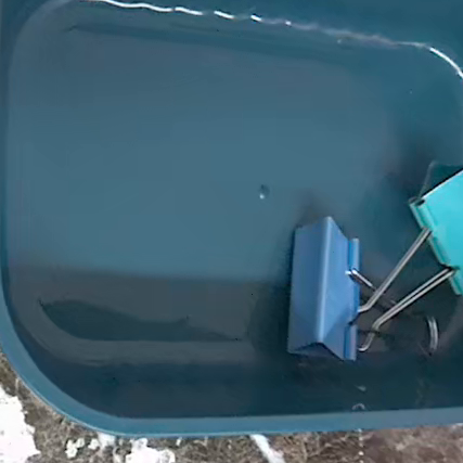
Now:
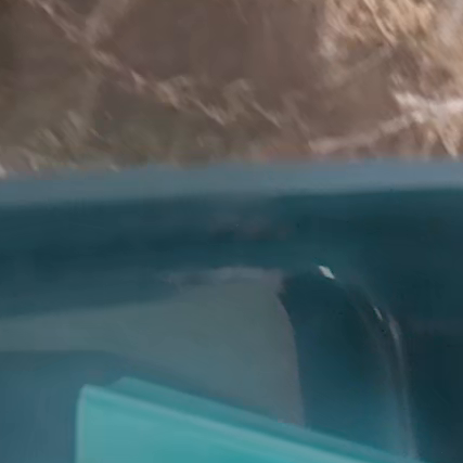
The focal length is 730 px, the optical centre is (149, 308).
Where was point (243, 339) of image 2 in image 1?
[378, 81]
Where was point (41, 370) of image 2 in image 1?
[255, 63]
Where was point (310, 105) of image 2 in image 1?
out of view
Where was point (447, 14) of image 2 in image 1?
out of view
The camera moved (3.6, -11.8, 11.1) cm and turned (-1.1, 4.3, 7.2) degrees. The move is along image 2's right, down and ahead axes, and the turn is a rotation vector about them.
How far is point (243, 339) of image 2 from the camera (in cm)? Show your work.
Same point in image 1: (378, 81)
Lens distortion: small, but non-square pixels can throw off triangulation
Depth ≈ 21.2 cm
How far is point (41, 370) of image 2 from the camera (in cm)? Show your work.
Same point in image 1: (255, 63)
Lens distortion: small, but non-square pixels can throw off triangulation
Depth ≈ 18.8 cm
